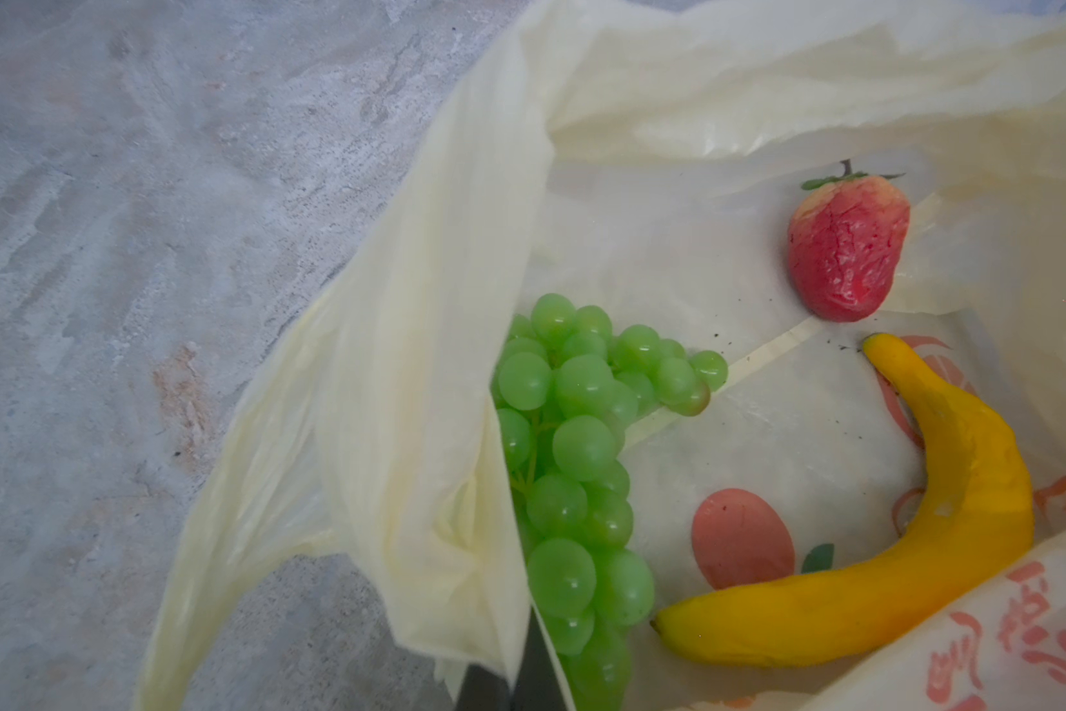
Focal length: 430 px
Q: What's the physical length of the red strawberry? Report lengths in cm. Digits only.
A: 7.2
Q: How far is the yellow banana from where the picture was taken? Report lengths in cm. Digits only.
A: 15.9
